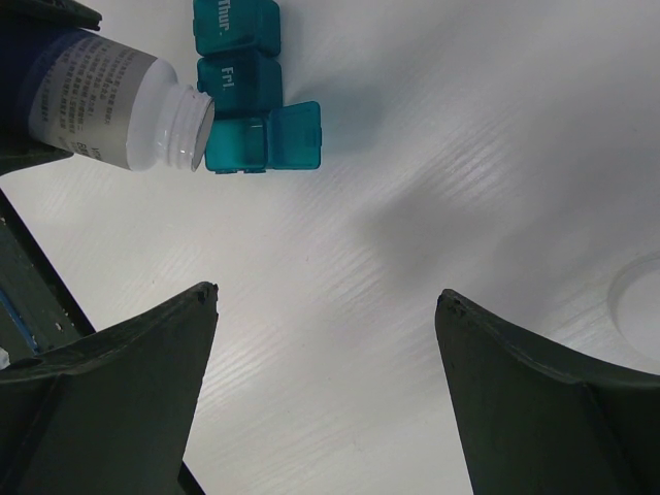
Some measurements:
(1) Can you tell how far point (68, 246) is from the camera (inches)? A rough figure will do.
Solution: 12
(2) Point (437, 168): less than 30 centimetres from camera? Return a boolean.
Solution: True
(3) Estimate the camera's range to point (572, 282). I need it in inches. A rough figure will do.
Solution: 7
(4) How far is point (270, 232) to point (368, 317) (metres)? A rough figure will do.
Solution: 0.07
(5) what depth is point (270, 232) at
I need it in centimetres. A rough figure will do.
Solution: 23
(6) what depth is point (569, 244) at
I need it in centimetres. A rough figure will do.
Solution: 17
